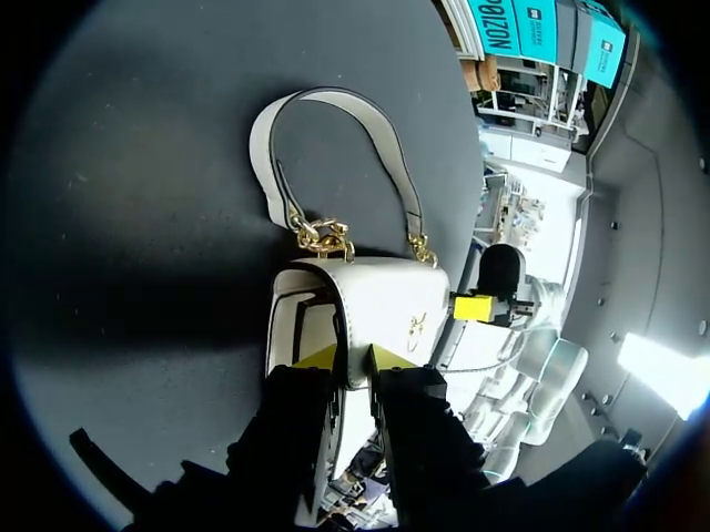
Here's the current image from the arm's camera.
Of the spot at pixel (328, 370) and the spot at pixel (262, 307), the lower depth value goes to the spot at pixel (328, 370).
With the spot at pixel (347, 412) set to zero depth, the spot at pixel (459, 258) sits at 0.460m.
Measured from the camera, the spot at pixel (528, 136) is 2.851m away.
